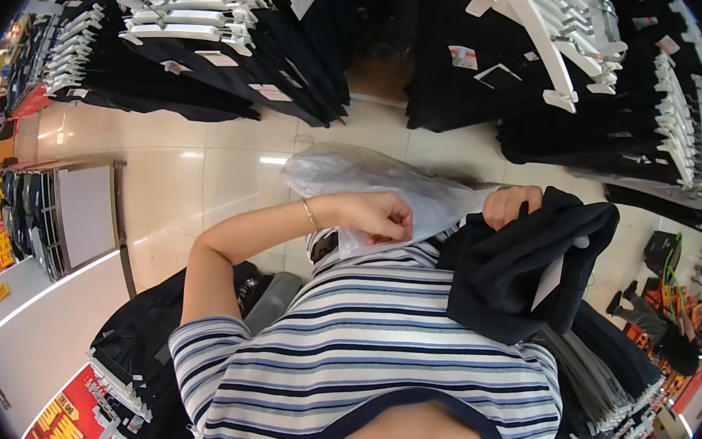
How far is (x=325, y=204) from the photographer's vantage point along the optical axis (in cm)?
32.8

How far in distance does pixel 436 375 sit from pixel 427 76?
0.845 metres

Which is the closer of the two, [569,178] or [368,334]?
[368,334]

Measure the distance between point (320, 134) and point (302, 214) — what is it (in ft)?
3.766

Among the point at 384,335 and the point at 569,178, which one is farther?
the point at 569,178

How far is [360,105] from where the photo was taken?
129.6cm

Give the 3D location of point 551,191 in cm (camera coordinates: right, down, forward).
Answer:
(20.1, -2.9, 20.4)

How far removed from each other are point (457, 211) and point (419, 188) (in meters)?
0.097

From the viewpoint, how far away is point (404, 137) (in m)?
1.327

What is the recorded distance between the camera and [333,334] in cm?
19.7

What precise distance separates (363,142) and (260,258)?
0.955m

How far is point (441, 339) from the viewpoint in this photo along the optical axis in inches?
7.82

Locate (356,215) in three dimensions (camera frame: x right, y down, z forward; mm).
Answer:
(7, -5, 330)

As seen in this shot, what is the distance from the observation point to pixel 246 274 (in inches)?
57.31

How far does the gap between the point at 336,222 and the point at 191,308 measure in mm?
212

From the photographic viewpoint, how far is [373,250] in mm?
349

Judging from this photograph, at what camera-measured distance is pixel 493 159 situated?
1.297 metres

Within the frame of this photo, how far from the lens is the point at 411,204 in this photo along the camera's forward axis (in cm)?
42.3

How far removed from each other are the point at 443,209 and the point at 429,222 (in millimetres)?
56

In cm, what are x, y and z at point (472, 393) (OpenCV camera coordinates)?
(9.6, 13.8, 15.5)
